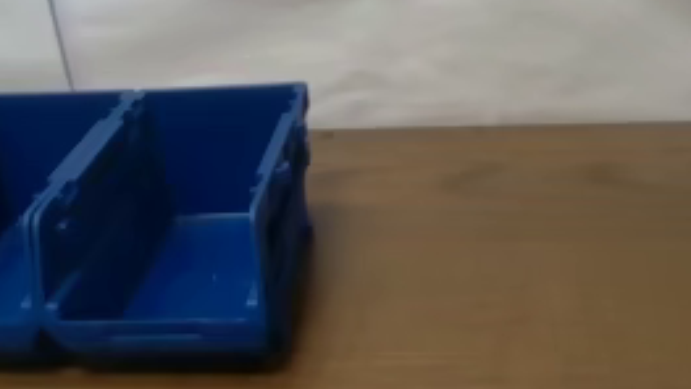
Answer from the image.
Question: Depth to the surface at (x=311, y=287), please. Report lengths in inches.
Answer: That's 17.6 inches.

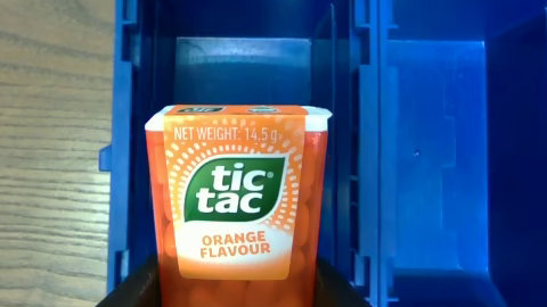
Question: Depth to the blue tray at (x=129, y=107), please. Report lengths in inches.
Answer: That's 5.1 inches.

